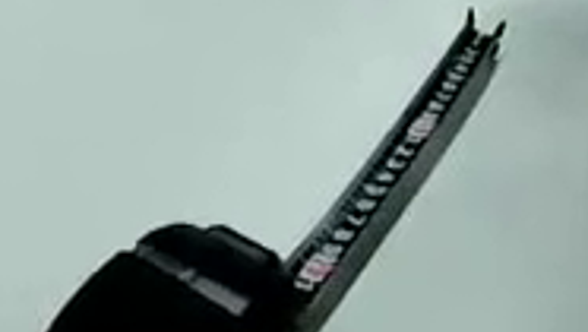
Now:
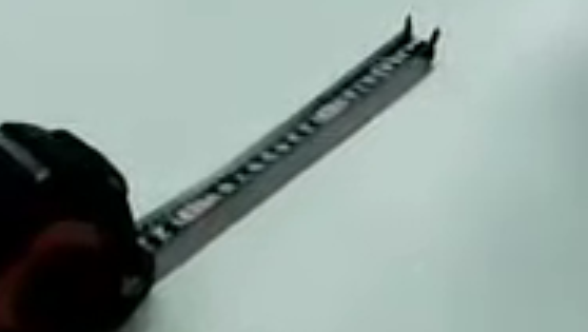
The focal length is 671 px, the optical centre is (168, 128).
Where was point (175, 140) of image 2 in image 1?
[260, 175]
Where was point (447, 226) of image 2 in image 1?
[558, 248]
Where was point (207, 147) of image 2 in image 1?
[297, 180]
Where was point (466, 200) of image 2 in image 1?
[567, 216]
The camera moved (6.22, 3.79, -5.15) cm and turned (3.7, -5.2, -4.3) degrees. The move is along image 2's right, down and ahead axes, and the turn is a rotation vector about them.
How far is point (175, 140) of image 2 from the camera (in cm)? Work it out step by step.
Match in image 1: (260, 175)
Lens distortion: small
With the camera's turn undone = (260, 175) rotated by (-3.7, 5.2, 4.3) degrees = (318, 229)
Shift in x = 318 − 175 = 143 px
Pixels from centre = 318 − 168 = 150 px
Depth = (focal length × move right − pixels from centre × move ahead) / shift = (671 × 6.22 − 150 × (-5.15)) / 143 = (4173.62 − (-772.5)) / 143 = 4946.12 / 143 = 34.6 cm
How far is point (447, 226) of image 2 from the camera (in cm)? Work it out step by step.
Match in image 1: (558, 248)
Lens distortion: too large to triangulate
Depth by eye ≈ 29.0 cm
